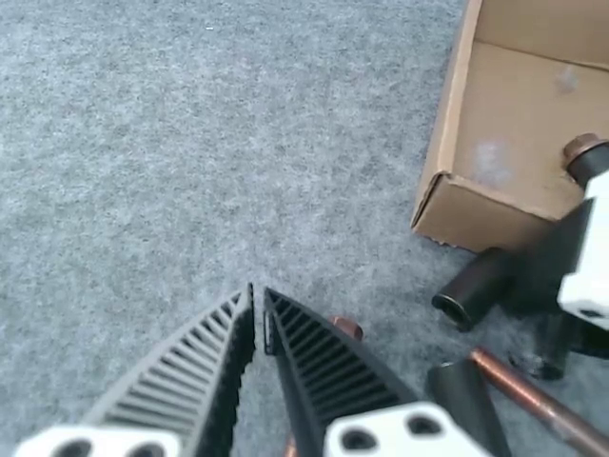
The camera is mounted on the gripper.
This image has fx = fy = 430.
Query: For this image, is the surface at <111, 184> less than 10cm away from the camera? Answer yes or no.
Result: No.
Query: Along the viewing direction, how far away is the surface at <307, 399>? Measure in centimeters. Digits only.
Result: 8.6
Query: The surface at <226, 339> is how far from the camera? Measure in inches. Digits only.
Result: 4.1
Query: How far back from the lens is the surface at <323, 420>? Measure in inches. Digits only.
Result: 3.2
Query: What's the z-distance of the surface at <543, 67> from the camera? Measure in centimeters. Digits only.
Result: 28.7
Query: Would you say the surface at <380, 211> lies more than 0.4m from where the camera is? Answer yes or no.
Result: No.
